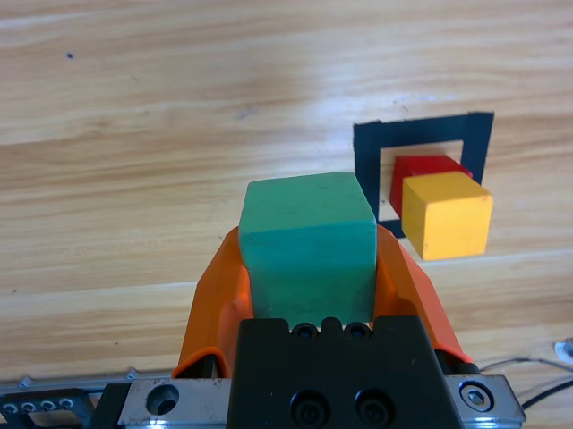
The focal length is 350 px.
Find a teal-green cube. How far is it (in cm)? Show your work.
Pixel: (307, 227)
Edges: (242, 255), (375, 245)
Apparent size = √((375 − 242)² + (255 − 245)²) = 133 px
Actual size ≈ 4.1 cm
Depth = focal length × actual size / apparent size = 350 × 4.1 / 133 = 10.8 cm
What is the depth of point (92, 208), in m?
0.285
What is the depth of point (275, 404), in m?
0.063
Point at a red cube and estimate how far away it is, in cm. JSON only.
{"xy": [406, 165], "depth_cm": 25.1}
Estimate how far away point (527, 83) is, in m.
0.244
